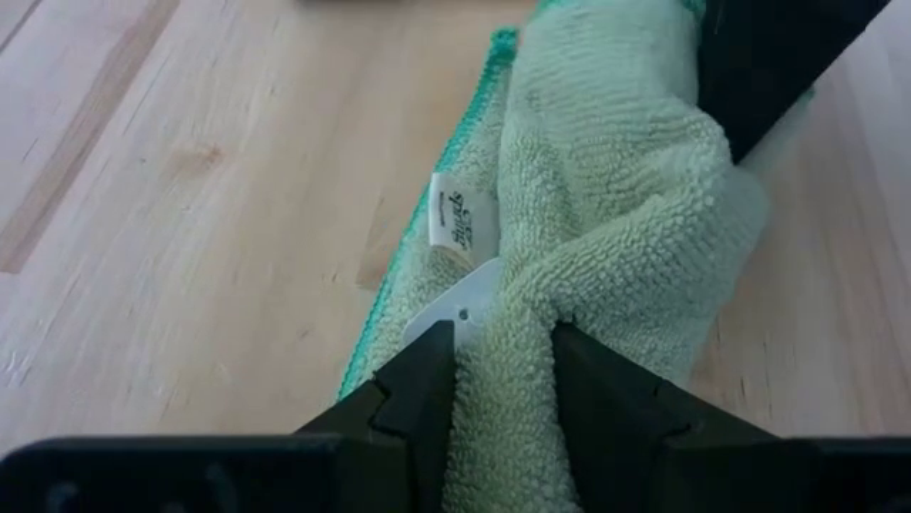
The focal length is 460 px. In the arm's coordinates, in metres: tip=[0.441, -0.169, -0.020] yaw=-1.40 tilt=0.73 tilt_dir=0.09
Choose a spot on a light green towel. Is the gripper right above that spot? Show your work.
Light green towel: pixel (587, 140)
Going straight down, the gripper lands at: (501, 341)
Error right in the picture ≈ 0.021 m
Error up in the picture ≈ 0.048 m
Picture right, in the arm's axes = (cos(yaw), sin(yaw)) = (cos(-1.40), sin(-1.40)) = (0.170, -0.985)
Picture up, in the arm's axes = (-sin(yaw), cos(yaw)) = (0.985, 0.170)
Move = error right × picture right + error up × picture up = 0.021 × (0.170, -0.985) + 0.048 × (0.985, 0.170) = (0.051, -0.013) m
New position = tip + move = (0.441, -0.169) + (0.051, -0.013) = (0.492, -0.182) m
Distance to move = √(0.051² + (-0.013)²) = 0.053 m
Lined up (within 0.02 m)? 0.053 ≥ 0.02, so no
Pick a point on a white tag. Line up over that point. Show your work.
White tag: pixel (463, 207)
Going straight down, the gripper lands at: (501, 341)
Error right in the picture ≈ -0.010 m
Error up in the picture ≈ 0.033 m
Picture right, in the arm's axes = (cos(yaw), sin(yaw)) = (cos(-1.40), sin(-1.40)) = (0.170, -0.985)
Picture up, in the arm's axes = (-sin(yaw), cos(yaw)) = (0.985, 0.170)
Move = error right × picture right + error up × picture up = -0.010 × (0.170, -0.985) + 0.033 × (0.985, 0.170) = (0.031, 0.015) m
New position = tip + move = (0.441, -0.169) + (0.031, 0.015) = (0.472, -0.154) m
Distance to move = √(0.031² + 0.015²) = 0.034 m
Lined up before the move (within 0.02 m)? 0.034 ≥ 0.02, so no
